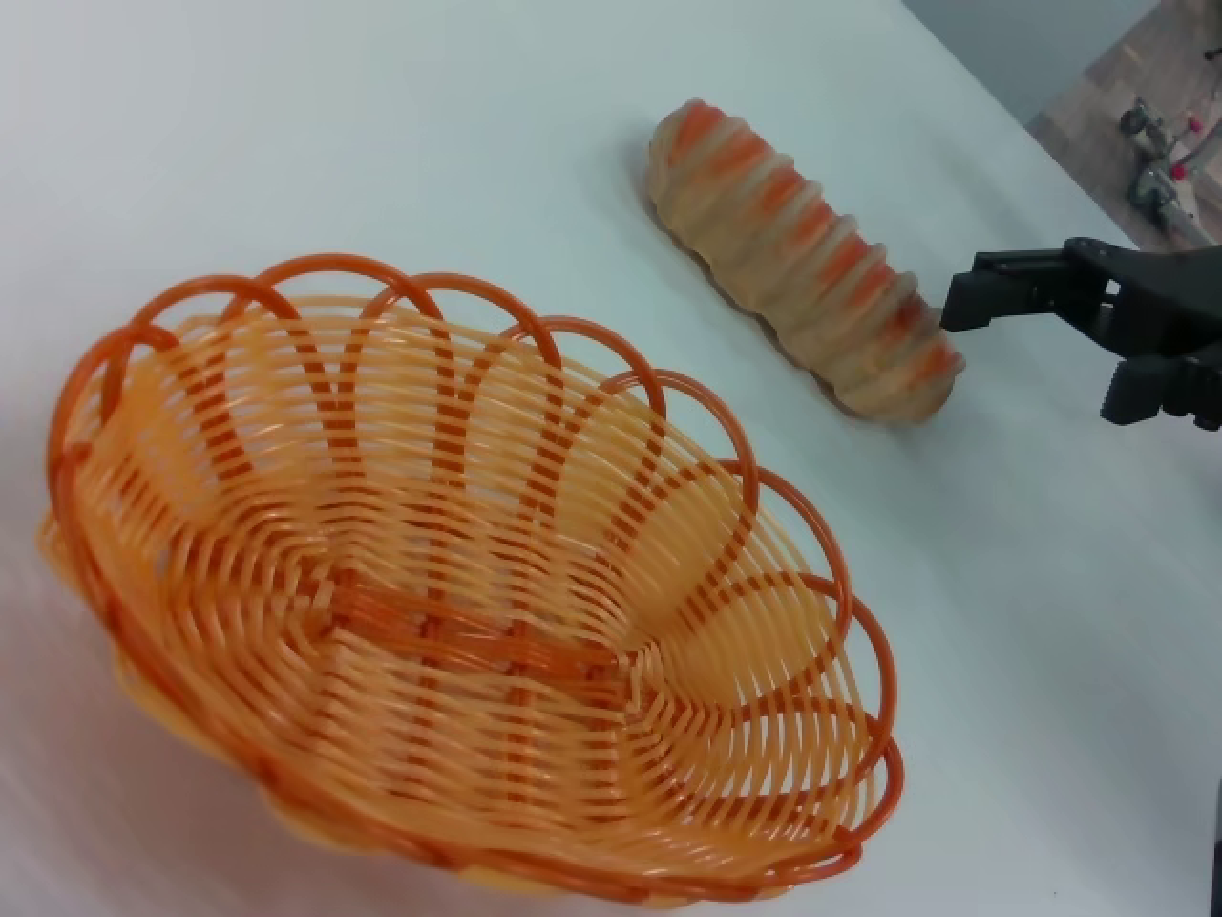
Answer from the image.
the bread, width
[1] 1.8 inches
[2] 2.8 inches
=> 1
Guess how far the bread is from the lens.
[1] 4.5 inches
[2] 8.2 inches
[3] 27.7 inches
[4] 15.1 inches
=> 4
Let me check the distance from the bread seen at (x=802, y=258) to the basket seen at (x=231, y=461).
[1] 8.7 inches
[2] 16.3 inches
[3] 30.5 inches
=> 1
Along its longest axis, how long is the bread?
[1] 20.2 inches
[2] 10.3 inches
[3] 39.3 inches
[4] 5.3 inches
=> 4
